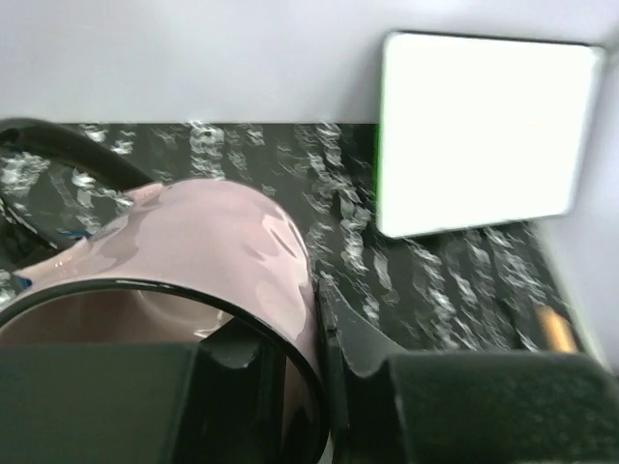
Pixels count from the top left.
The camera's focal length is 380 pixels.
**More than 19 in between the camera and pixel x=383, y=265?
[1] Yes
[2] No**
[1] Yes

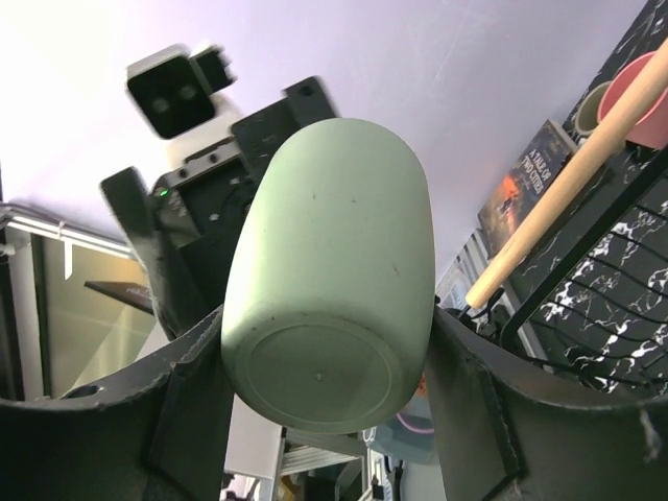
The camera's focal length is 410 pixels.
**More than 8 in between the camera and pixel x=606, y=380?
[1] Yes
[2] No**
[1] Yes

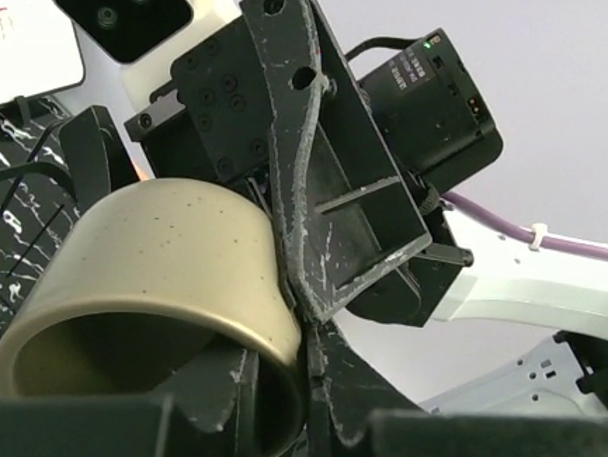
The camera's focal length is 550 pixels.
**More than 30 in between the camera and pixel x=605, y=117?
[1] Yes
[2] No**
[2] No

